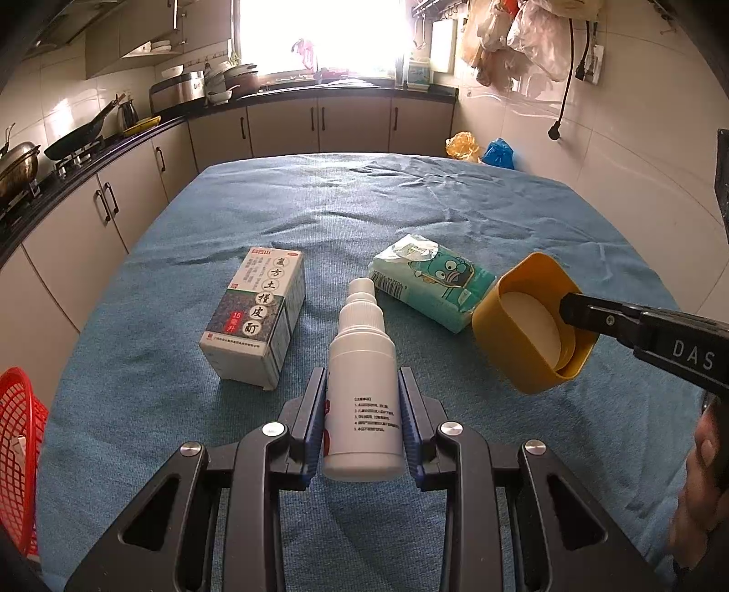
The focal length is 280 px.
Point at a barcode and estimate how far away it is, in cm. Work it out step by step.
Location: (383, 282)
Edge pixels: (370, 276), (401, 292)
Apparent size = √((401 − 370)² + (292 − 276)²) = 35 px
Real size ≈ 2.4 cm
Distance from the camera = focal length × real size ÷ apparent size = 280 × 2.4 ÷ 35 = 19.2 cm
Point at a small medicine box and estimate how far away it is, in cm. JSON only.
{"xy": [244, 342], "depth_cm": 11.9}
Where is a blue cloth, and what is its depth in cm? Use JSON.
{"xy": [137, 391], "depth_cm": 12.7}
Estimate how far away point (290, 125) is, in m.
1.20
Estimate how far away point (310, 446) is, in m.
0.07
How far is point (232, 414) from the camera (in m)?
0.13
